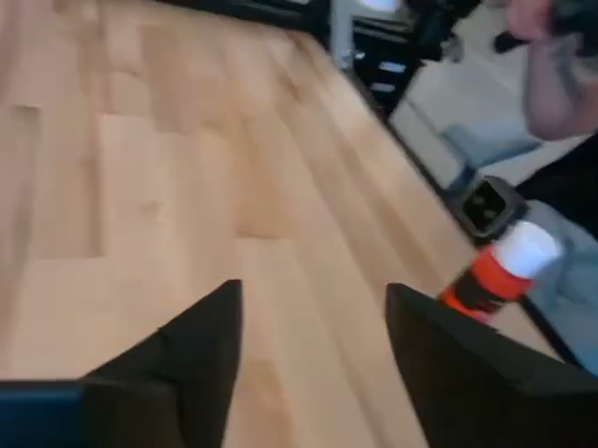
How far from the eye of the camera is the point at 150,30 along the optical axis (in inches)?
18.30

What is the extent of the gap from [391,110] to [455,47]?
15.3cm

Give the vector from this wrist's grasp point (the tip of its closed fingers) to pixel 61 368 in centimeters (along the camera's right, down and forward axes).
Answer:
(-12.2, 5.2, 8.2)

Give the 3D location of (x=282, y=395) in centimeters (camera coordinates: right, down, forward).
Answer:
(-1.0, 9.6, 22.4)

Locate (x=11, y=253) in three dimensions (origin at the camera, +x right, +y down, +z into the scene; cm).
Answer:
(-16.5, 1.7, 22.2)

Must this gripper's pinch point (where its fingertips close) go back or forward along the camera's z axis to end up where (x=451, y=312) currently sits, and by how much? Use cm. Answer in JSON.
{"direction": "back", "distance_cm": 2.4}

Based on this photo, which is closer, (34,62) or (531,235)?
(531,235)

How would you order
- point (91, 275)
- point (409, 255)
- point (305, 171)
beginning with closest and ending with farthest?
point (91, 275) → point (409, 255) → point (305, 171)

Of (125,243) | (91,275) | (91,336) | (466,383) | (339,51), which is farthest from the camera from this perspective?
(339,51)

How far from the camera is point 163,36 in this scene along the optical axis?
465 millimetres

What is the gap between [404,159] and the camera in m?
0.46

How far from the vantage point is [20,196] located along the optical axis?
0.25m

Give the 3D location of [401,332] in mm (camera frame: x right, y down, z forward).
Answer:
(24, 26, 96)

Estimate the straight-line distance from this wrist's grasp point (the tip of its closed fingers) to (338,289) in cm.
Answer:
18.7

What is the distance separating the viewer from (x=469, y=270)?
0.858 ft

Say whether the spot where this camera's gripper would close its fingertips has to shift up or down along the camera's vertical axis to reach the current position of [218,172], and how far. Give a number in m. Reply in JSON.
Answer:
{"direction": "up", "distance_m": 0.063}

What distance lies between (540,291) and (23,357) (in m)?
0.65

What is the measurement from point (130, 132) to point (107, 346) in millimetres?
191

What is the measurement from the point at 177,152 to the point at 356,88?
0.31m

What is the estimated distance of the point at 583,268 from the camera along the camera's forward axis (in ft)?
2.11

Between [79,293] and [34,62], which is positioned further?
[34,62]

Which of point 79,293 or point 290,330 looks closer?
point 79,293

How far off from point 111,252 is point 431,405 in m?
0.22

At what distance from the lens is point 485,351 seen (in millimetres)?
68

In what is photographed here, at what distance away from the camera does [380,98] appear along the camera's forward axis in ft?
2.54

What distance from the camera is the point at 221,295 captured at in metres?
0.09

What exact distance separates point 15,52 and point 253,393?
1.188 ft
